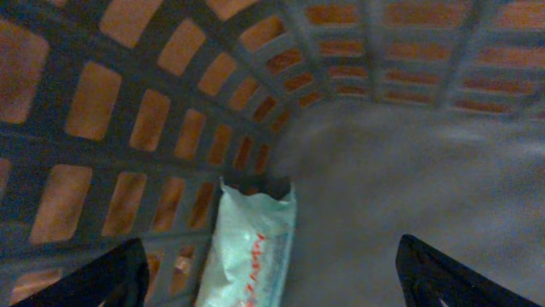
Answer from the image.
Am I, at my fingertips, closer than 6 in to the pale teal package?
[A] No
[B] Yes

B

